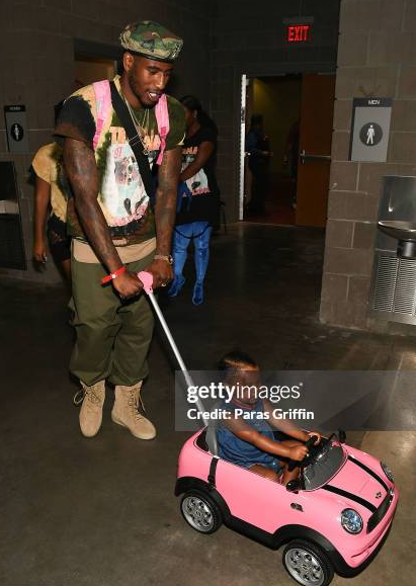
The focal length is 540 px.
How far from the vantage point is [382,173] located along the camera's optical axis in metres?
4.27

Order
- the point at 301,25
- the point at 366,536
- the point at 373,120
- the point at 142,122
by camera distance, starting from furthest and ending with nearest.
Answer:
the point at 301,25, the point at 373,120, the point at 142,122, the point at 366,536

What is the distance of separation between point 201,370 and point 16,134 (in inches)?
139

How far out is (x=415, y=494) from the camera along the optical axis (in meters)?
2.59

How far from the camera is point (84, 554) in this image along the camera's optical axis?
2246 mm

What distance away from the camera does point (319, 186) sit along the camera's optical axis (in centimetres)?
891

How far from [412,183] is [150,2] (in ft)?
15.4

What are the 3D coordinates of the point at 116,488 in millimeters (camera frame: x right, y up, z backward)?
(-449, -962, -2657)

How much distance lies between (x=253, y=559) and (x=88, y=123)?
198cm

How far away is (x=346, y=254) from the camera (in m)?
4.58

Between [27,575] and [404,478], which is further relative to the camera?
[404,478]

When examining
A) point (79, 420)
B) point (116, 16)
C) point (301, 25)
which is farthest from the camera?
point (301, 25)

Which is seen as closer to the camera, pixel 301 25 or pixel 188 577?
pixel 188 577

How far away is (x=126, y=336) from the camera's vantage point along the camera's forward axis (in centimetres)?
298

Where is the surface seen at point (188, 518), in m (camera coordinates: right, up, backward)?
(-0.08, -1.00, -2.38)

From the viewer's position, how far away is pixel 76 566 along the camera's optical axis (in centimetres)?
218

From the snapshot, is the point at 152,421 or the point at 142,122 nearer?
the point at 142,122

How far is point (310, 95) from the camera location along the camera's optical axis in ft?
28.1

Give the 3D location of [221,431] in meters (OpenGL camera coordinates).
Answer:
(0.06, -0.60, -2.32)

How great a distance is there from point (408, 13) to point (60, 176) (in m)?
2.76

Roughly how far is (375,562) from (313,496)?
493 millimetres

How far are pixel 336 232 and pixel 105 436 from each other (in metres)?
2.59

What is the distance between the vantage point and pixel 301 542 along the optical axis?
202 cm
